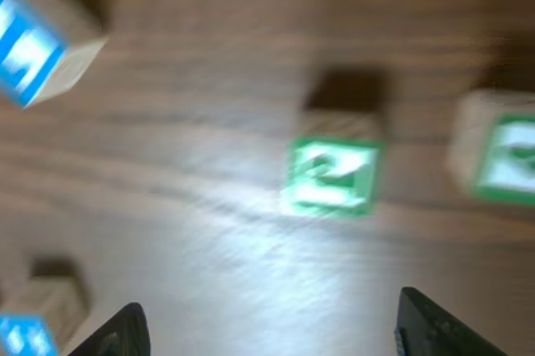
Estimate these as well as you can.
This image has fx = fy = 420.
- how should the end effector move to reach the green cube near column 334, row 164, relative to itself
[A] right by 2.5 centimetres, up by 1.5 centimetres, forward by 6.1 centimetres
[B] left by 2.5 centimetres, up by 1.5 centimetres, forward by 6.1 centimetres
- [A] right by 2.5 centimetres, up by 1.5 centimetres, forward by 6.1 centimetres
